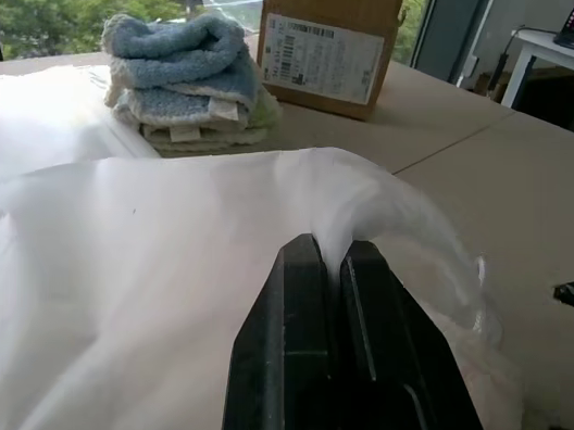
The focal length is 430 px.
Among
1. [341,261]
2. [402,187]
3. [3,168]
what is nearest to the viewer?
[341,261]

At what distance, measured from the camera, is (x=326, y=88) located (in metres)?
0.467

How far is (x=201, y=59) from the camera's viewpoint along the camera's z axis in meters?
0.349

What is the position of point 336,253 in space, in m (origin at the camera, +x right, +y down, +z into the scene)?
(0.009, 0.007, 0.081)

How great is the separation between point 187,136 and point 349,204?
0.291 m

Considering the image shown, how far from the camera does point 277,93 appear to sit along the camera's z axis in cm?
48.3

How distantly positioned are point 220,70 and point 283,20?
0.125 meters

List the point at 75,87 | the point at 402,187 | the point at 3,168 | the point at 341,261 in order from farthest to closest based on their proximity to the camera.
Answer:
the point at 75,87
the point at 3,168
the point at 402,187
the point at 341,261

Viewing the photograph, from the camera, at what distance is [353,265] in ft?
0.245

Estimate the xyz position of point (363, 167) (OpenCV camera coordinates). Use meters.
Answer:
(0.021, -0.013, 0.120)

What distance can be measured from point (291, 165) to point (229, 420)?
0.273ft

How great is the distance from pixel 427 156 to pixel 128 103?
0.287m

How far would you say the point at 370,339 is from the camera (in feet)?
0.203

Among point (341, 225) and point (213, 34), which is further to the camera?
point (213, 34)

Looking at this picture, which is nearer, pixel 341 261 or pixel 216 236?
pixel 341 261

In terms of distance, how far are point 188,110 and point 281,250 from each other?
29.4 centimetres

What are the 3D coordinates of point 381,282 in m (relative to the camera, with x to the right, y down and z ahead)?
(0.016, 0.011, 0.071)

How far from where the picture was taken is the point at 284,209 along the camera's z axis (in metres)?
0.116

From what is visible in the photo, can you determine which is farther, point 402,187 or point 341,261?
point 402,187

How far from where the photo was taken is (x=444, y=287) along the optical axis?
0.120 metres

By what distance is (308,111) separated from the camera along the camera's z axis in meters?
0.479

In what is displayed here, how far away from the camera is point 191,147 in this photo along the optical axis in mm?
371

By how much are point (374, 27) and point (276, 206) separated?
0.370m
